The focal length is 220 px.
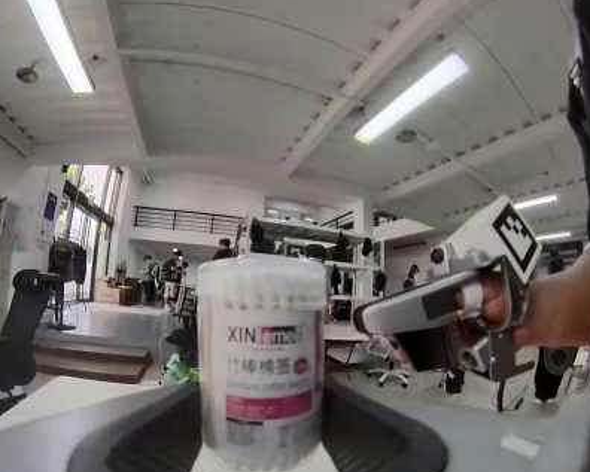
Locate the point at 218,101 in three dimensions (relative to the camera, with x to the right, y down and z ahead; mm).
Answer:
(-724, -1402, 2092)

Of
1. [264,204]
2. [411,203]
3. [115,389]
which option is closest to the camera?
[115,389]

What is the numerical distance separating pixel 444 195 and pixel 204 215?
6440mm

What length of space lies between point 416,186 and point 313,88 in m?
2.34

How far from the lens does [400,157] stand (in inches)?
118.46

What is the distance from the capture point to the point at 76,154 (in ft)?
7.08

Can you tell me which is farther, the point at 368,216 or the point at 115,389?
the point at 368,216

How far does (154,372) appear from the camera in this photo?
5.945ft

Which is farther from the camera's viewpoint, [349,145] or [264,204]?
[264,204]

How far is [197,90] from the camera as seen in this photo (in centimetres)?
189.9

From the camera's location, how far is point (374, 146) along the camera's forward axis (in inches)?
111.51

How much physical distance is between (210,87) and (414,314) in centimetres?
243.4

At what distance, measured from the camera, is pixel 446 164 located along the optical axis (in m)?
2.96

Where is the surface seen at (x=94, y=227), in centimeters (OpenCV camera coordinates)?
(-538.5, -47.1, 468.6)

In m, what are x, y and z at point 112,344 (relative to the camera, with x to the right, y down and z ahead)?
(-2.237, 1.295, 1.974)

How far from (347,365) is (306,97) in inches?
129.54

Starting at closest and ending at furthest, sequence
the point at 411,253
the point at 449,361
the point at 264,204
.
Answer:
the point at 449,361, the point at 411,253, the point at 264,204

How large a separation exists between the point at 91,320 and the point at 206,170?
319.7cm

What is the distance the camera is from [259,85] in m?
1.94

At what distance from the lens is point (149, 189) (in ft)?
21.26

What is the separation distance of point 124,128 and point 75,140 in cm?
87.2

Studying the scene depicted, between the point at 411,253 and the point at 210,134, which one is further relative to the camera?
the point at 411,253

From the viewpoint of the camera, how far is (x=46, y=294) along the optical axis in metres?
2.15
